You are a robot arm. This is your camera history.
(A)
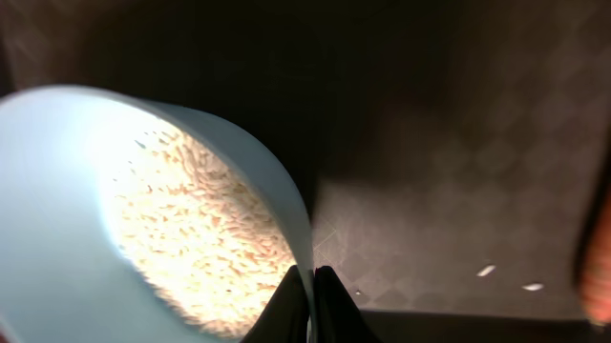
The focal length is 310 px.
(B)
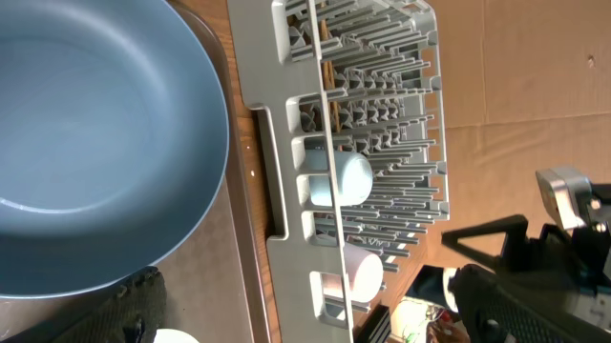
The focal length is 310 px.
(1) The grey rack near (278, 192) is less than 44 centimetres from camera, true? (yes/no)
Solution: yes
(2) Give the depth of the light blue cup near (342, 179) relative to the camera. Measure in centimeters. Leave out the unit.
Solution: 32.2
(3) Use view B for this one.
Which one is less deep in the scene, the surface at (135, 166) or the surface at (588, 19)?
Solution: surface at (135, 166)
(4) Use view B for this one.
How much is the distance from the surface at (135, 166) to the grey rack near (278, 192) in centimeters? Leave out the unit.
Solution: 15.0
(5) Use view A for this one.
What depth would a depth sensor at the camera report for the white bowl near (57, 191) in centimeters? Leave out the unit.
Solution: 12.8
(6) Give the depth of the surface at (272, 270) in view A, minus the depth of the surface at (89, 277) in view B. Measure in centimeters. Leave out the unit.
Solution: -4.4
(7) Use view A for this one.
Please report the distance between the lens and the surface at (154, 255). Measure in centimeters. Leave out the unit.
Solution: 15.0
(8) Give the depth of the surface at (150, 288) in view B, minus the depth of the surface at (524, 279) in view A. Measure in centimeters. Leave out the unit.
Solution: -4.8
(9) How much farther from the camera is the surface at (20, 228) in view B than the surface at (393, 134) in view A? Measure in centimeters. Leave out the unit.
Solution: 6.4
